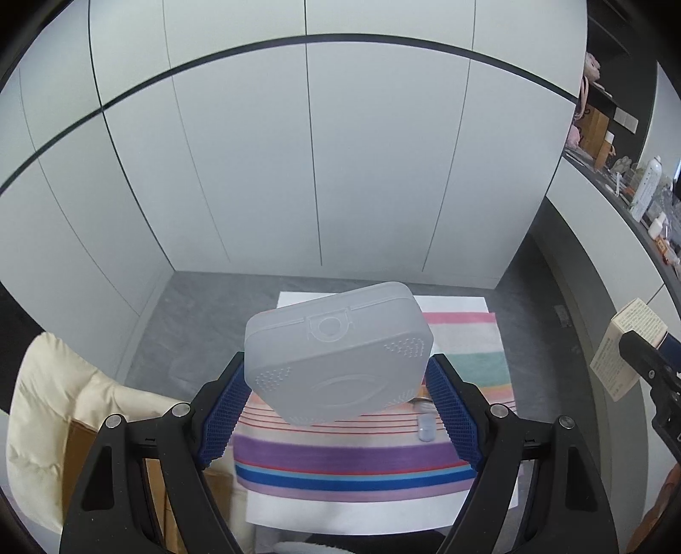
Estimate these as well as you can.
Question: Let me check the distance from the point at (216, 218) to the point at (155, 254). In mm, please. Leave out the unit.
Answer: 500

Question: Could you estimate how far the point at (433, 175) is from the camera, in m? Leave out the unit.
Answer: 0.81

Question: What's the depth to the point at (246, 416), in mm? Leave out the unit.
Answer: 460

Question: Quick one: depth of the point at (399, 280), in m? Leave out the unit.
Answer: 1.26

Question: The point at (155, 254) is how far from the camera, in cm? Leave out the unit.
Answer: 119

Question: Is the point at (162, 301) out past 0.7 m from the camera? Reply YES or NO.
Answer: YES.

